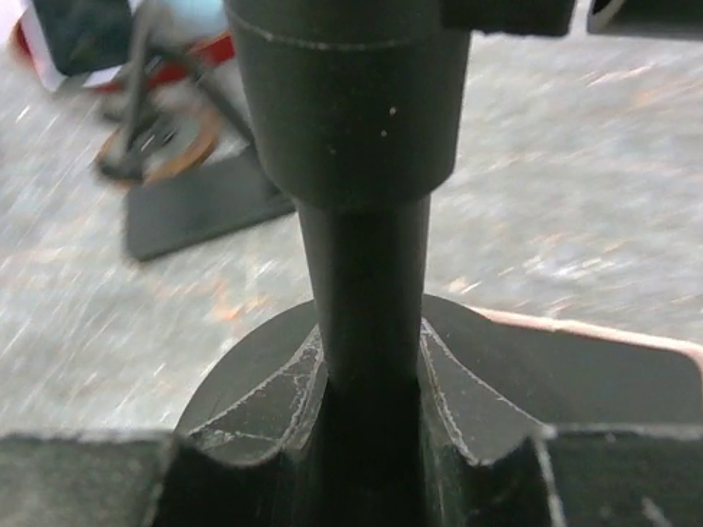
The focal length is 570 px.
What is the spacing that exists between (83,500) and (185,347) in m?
0.293

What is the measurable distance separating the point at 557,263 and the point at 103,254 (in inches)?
11.18

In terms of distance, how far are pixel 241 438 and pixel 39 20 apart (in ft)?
1.285

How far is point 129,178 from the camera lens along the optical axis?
1.361 feet

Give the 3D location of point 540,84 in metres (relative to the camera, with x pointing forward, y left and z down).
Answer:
(0.399, -0.137, -0.130)

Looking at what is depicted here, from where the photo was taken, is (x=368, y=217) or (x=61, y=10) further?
(x=61, y=10)

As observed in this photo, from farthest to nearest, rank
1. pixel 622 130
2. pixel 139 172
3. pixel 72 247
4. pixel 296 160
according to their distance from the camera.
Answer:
pixel 139 172
pixel 72 247
pixel 622 130
pixel 296 160

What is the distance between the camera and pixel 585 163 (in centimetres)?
34.1

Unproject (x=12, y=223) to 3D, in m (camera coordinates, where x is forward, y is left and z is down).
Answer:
(0.417, 0.244, -0.029)

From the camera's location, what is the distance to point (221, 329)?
318 millimetres

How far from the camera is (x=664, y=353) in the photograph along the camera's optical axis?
0.245 m

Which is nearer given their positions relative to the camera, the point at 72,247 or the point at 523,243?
the point at 523,243

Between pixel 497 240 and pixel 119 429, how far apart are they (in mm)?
224

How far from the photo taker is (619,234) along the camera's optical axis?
0.302m

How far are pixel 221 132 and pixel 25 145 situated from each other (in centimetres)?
17.8

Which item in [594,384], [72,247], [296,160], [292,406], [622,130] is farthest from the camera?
[72,247]

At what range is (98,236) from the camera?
390 mm

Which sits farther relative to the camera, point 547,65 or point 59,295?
point 547,65

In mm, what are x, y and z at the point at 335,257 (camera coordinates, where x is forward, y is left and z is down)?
(76, 2, -1)

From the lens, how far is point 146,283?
35.2 cm

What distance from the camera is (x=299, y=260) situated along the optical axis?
33.9cm

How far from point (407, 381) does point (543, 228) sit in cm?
24.0

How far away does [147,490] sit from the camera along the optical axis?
3.9cm
